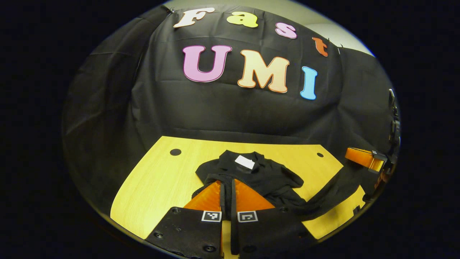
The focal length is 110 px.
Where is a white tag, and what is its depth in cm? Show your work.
Location: (244, 162)
Edge pixels: (236, 158), (254, 166)
Apparent span = √((254 − 236)² + (166 − 158)²) = 20 px
Physical span ≈ 7.5 cm
Depth = focal length × physical span ÷ apparent span = 110 × 7.5 ÷ 20 = 41.2 cm
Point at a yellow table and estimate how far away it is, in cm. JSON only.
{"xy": [154, 180], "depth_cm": 27.1}
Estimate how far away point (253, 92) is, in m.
0.633
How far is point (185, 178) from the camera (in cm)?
31.1
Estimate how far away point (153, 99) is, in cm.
61.8
